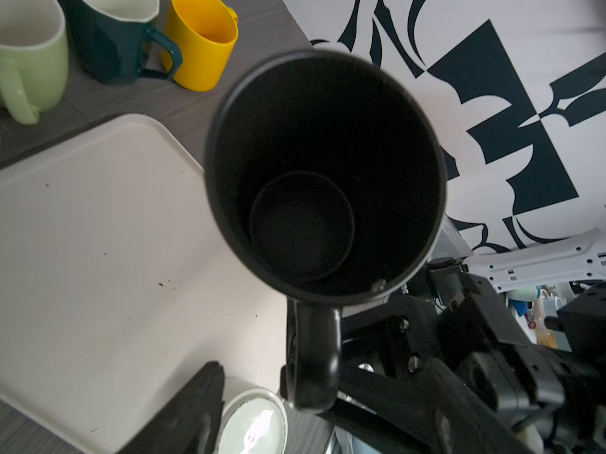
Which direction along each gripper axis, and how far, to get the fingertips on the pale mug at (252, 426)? Left by 6.4 centimeters / down by 18.8 centimeters / forward by 8.5 centimeters.
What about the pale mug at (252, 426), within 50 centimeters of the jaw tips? Yes.
